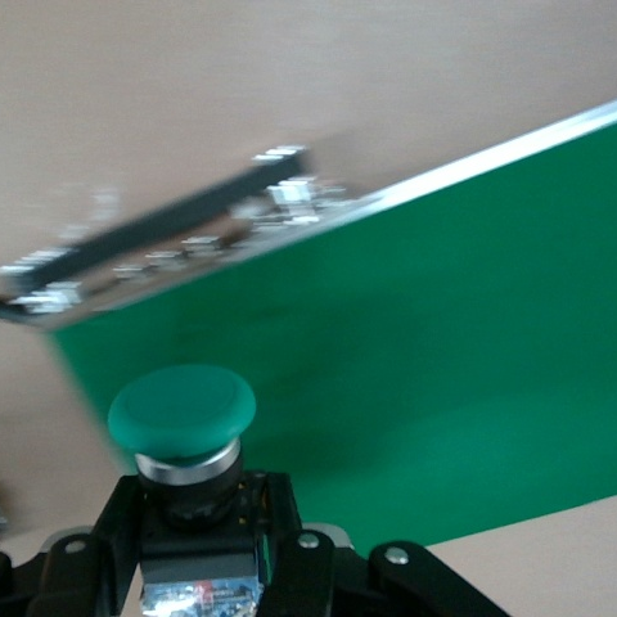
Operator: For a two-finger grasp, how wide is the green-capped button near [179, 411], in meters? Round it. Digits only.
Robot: 0.04
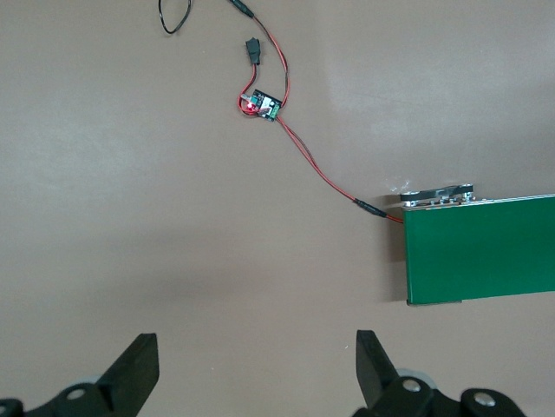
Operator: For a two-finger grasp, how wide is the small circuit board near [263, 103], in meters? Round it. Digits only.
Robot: 0.03
